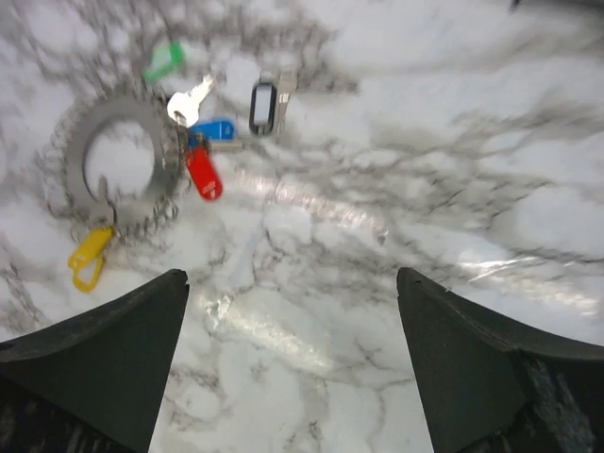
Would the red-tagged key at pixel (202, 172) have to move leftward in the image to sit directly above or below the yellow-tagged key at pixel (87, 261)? Yes
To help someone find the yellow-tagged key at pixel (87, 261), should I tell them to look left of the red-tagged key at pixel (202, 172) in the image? Yes
